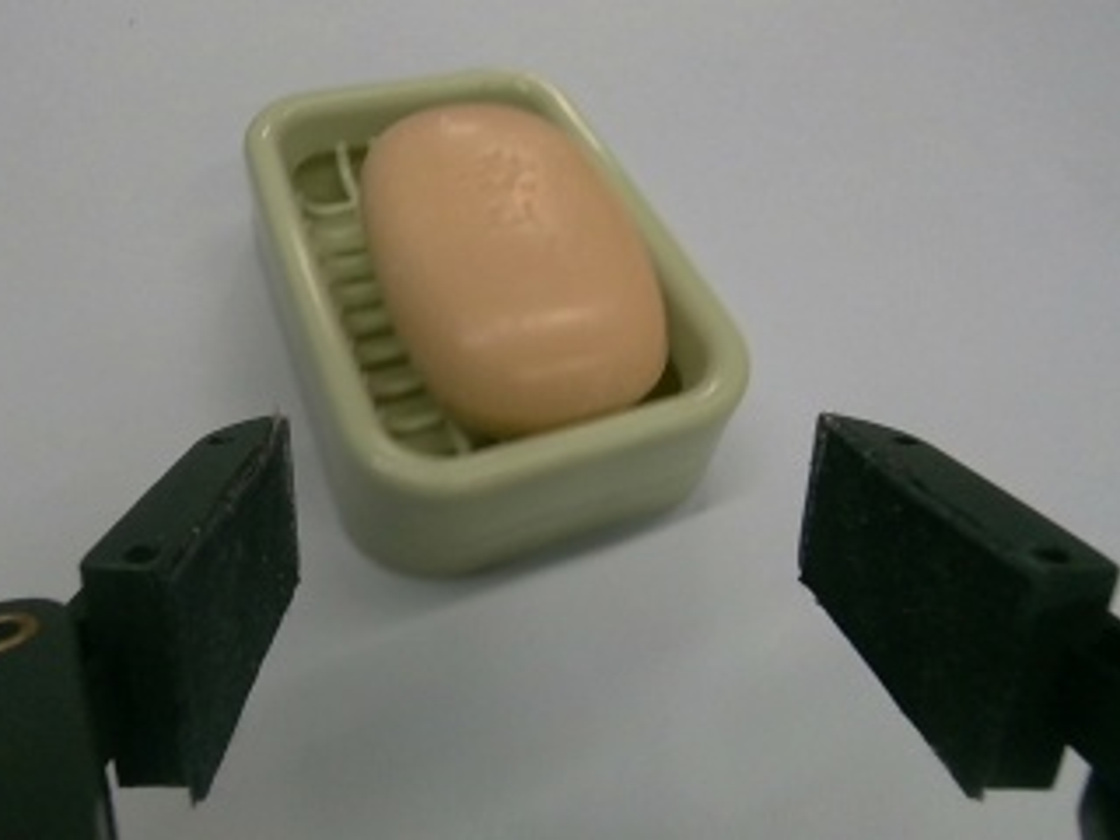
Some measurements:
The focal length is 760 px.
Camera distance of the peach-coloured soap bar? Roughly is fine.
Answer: Approx. 15cm.
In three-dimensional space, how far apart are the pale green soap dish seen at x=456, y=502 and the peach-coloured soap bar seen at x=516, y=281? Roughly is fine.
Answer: Approx. 4cm.
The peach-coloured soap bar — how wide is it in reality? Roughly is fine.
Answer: Approx. 5cm.
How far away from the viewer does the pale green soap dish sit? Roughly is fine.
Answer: Approx. 14cm.
